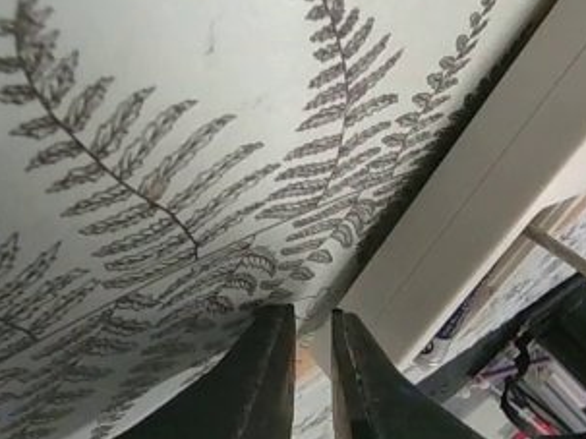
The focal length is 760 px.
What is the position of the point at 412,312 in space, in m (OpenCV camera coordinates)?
(0.024, 0.018, 0.149)

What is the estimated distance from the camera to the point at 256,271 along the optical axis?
12.8cm

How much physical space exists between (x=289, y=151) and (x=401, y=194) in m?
0.050

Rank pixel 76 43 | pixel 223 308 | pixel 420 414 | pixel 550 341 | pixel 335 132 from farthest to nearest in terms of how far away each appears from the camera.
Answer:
pixel 550 341
pixel 223 308
pixel 335 132
pixel 420 414
pixel 76 43

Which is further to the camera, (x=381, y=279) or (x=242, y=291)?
(x=381, y=279)

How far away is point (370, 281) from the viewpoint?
0.155 meters

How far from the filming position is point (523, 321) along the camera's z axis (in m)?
0.503

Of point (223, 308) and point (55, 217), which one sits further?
point (223, 308)

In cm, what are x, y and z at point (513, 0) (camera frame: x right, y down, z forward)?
(3.4, -3.4, 11.8)

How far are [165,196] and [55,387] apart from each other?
0.122 feet

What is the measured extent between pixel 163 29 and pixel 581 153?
84 millimetres

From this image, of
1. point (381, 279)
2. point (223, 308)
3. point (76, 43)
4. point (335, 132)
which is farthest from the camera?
point (381, 279)

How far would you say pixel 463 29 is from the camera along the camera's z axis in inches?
4.47

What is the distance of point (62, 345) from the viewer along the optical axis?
0.332 feet

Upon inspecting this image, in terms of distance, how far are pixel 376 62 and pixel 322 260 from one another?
0.170ft

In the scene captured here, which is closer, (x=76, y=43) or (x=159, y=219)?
(x=76, y=43)

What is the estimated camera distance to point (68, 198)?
0.261ft

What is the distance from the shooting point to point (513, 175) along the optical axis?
132mm

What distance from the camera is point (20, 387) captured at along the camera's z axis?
0.334 feet

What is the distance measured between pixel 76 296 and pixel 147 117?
28 millimetres

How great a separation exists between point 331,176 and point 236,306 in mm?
30

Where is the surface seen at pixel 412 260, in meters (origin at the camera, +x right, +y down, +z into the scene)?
(0.023, 0.008, 0.147)

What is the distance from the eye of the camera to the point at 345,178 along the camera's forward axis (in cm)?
12.5
